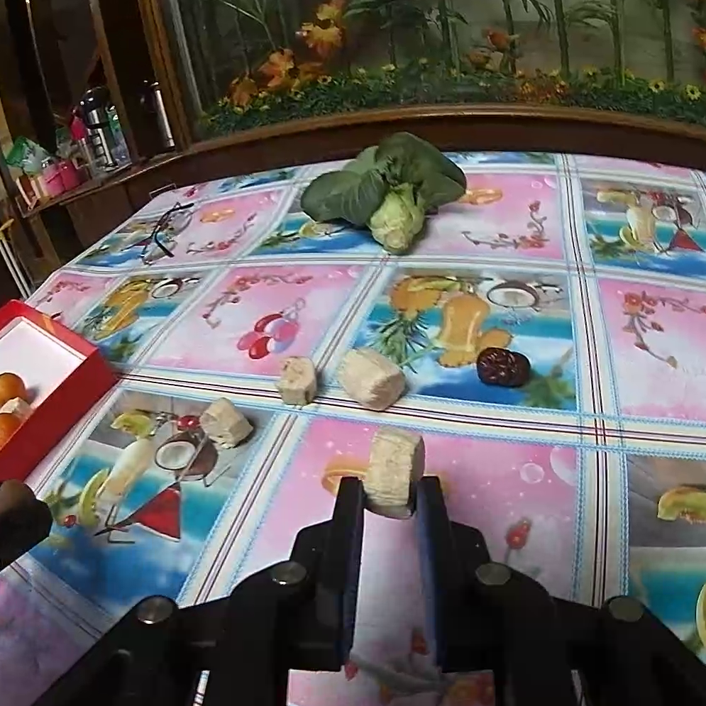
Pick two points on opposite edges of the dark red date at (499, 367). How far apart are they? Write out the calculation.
Physical span ~ 2.7 cm
Opposite edges: (475, 364), (532, 372)
Apparent span = sqrt((532 - 475)**2 + (372 - 364)**2) = 58 px
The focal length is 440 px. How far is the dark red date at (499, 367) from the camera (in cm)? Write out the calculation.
Distance = focal length * physical span / apparent span = 440 * 2.7 / 58 = 20.5 cm
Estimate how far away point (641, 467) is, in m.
0.158
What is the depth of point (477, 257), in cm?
30.0
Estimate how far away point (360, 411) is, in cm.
20.3
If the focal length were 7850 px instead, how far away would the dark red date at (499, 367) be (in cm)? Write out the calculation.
Distance = focal length * physical span / apparent span = 7850 * 2.7 / 58 = 365.4 cm
